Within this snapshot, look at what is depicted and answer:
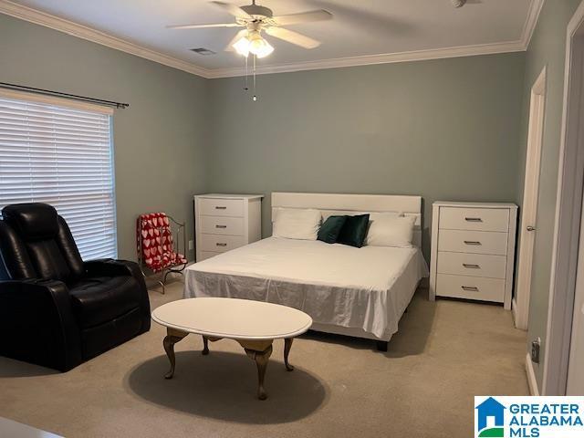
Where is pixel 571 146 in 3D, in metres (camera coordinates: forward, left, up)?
(1.96, -1.22, 0.32)

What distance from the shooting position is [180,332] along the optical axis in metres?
2.67

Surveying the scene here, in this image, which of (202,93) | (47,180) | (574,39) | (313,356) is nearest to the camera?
(574,39)

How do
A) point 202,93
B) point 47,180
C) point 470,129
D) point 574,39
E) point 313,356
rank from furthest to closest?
point 202,93, point 470,129, point 47,180, point 313,356, point 574,39

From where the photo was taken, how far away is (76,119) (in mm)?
3939

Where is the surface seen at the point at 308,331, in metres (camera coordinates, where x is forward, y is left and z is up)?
(3.57, -0.13, -0.90)

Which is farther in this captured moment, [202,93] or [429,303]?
[202,93]

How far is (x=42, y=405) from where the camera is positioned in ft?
8.11

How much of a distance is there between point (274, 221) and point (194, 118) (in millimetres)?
1604

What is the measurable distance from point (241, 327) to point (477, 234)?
2.73 m

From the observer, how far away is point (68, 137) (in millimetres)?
3883

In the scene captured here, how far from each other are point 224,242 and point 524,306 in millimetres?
3263

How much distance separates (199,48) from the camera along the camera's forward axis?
4.55 m

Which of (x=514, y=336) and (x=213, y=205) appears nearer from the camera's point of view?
(x=514, y=336)

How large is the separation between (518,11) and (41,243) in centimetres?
405

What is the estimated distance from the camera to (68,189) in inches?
154

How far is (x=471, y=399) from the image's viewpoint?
2.55 metres

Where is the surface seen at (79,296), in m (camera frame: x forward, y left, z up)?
(2.97, 1.41, -0.51)

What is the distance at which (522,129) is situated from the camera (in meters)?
4.28

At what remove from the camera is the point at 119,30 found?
3969mm

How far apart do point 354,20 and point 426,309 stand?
2.64 meters

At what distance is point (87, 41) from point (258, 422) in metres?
3.54
